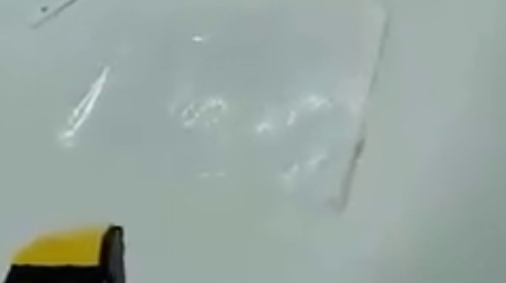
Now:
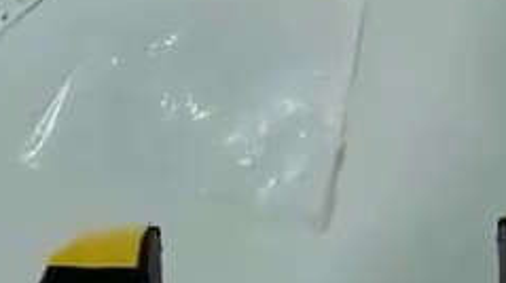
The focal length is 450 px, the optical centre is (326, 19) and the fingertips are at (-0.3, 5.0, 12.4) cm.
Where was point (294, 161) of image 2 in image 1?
[317, 150]
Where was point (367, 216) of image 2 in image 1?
[387, 213]
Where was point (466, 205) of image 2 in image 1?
[484, 210]
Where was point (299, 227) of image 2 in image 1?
[319, 212]
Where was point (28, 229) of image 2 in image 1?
[47, 210]
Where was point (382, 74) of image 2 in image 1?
[401, 79]
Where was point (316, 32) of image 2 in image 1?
[342, 39]
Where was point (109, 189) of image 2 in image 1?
[135, 176]
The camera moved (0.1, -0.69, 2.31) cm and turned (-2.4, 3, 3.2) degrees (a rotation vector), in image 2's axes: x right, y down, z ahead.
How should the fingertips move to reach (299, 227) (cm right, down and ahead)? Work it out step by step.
Match in image 1: (319, 212)
Lens distortion: large, but it mostly cancels out here
Without the rotation = (319, 212) rotated by (2.4, -3, -3.2) degrees = (306, 191)
Disparity in y = 191 - 227 = -36 px
Pixels from centre = 191 - 19 = 172 px
Depth = (focal length * move down - pixels from centre * move ahead) / disparity = (450 * (-0.69) - 172 * 2.31) / (-36) = (-310.5 - 397.32) / (-36) = -707.82 / (-36) = 19.7 cm
Right of the camera: about -1.2 cm
Down from the camera: about 9.8 cm
From the fingertips = (right, down, depth) - fingertips = (-1.2, 9.8, 19.7) - (-0.3, 5.0, 12.4) = (-0.9, 4.8, 7.3) cm
Between the fingers? no
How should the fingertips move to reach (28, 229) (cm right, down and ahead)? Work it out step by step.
Match in image 1: (47, 210)
Lens distortion: too large to triangulate
Estimated depth: about 21.7 cm
Right of the camera: about -19.0 cm
Down from the camera: about 13.4 cm
From the fingertips = (right, down, depth) - fingertips = (-19.0, 13.4, 21.7) - (-0.3, 5.0, 12.4) = (-18.7, 8.4, 9.3) cm
Between the fingers? no
